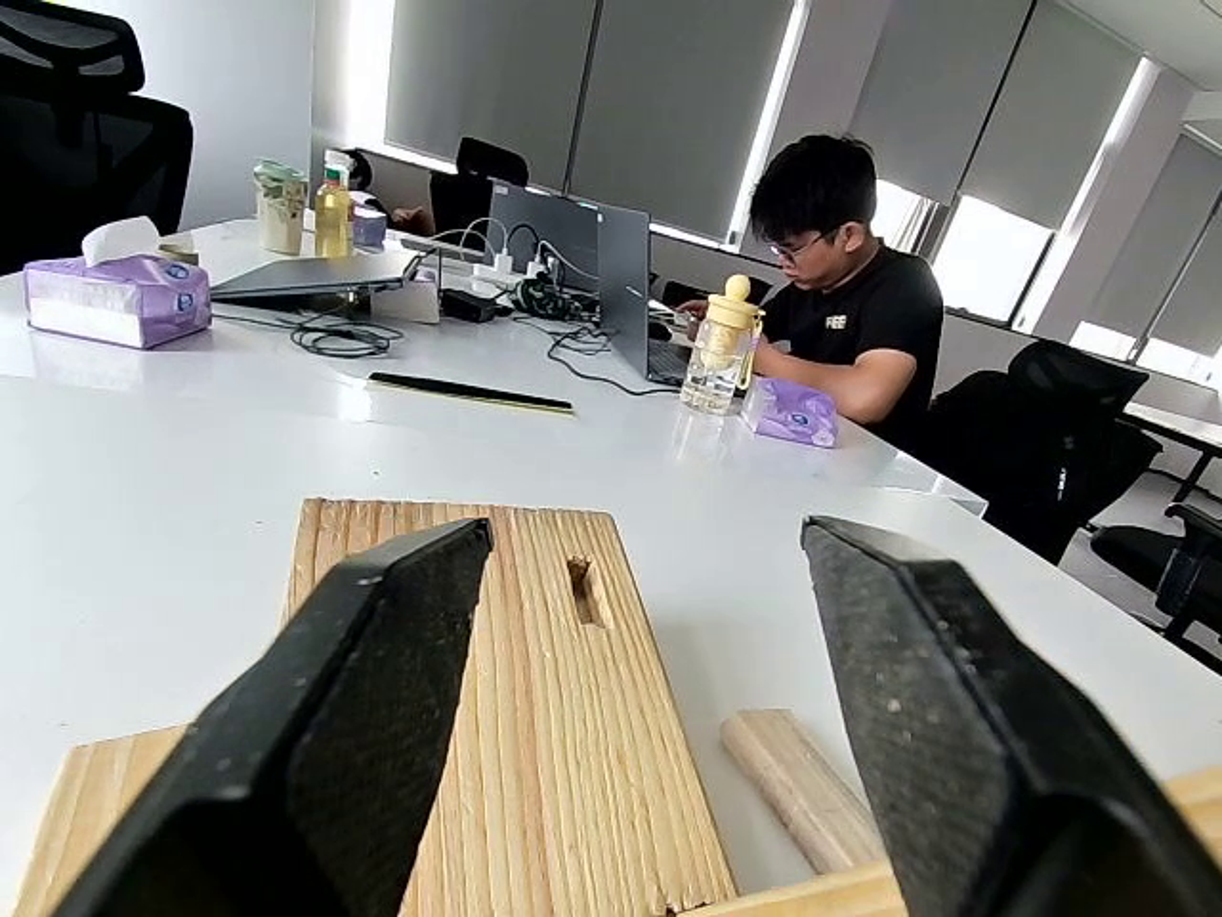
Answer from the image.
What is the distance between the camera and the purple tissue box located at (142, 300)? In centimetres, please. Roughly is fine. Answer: 51
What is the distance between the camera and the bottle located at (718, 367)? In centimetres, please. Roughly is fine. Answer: 79
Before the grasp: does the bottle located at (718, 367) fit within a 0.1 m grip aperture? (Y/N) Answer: Y
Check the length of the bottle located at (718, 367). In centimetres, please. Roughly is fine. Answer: 18
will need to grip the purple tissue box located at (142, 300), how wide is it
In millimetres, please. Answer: 74
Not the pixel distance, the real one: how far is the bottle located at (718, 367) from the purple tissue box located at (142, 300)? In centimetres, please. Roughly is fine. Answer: 62
